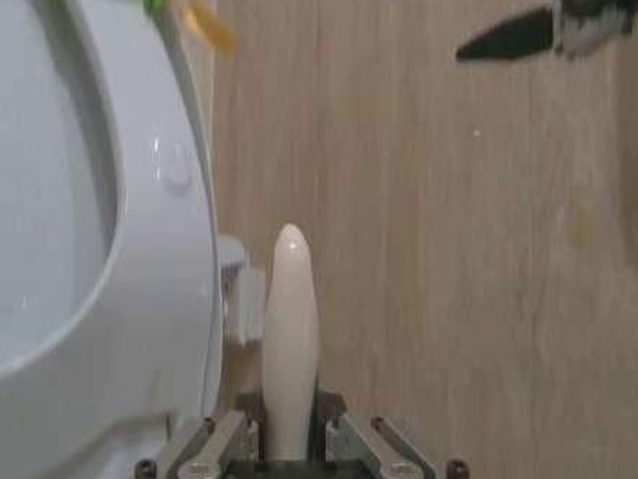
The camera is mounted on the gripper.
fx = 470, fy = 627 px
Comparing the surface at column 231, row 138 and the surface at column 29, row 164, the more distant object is the surface at column 231, row 138.
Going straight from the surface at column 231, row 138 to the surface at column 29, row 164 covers 52.5 centimetres.
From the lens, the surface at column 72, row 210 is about 36.7 centimetres away.
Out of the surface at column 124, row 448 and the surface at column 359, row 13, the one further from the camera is the surface at column 359, row 13.
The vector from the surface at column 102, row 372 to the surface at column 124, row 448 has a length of 5.4 centimetres.
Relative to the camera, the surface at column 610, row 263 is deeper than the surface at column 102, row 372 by 16.3 centimetres.
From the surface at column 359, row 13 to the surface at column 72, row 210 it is 49.3 centimetres.
